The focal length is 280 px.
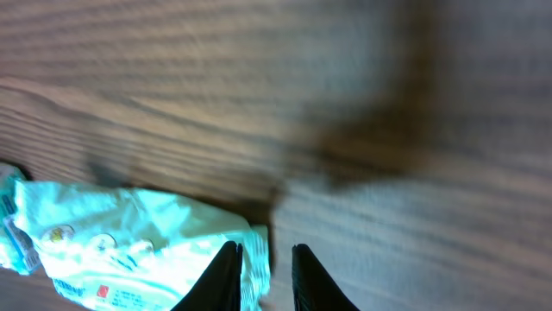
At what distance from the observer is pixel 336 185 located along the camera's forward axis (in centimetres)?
10.8

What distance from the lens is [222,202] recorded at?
0.435ft

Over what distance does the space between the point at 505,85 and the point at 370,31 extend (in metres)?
0.040

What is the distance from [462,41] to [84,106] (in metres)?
0.161

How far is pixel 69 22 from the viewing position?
0.399ft

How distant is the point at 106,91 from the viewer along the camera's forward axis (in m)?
0.130

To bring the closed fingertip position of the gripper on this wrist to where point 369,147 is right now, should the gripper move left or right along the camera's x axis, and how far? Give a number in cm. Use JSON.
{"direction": "right", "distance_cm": 3.4}

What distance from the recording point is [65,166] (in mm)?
166

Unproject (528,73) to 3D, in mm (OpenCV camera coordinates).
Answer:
(68, -22, 74)

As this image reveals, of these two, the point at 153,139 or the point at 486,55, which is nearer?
the point at 486,55

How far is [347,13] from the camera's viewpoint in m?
0.083

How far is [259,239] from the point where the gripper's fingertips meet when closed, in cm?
3.2

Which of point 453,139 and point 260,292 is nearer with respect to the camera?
point 453,139

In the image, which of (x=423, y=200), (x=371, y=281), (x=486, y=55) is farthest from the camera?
(x=371, y=281)

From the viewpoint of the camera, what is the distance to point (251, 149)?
115mm

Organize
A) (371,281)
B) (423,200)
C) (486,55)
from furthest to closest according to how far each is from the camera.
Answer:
(371,281)
(423,200)
(486,55)

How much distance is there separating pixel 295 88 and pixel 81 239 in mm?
116

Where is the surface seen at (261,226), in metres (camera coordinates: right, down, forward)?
(-0.005, 0.033, 0.128)

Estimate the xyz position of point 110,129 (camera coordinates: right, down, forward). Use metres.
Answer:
(-0.081, -0.013, 0.139)

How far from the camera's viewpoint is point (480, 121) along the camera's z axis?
0.270 feet

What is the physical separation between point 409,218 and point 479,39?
6.1cm

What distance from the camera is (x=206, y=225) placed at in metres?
0.123

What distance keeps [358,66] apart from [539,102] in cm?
4.9

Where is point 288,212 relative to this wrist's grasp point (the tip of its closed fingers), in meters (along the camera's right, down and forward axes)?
(0.007, -0.010, 0.026)

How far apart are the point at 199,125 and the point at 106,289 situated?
0.095 meters

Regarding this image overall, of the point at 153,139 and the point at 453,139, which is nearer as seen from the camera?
the point at 453,139

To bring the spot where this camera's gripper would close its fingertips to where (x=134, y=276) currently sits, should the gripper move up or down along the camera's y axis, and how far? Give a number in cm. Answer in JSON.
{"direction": "down", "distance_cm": 2.2}
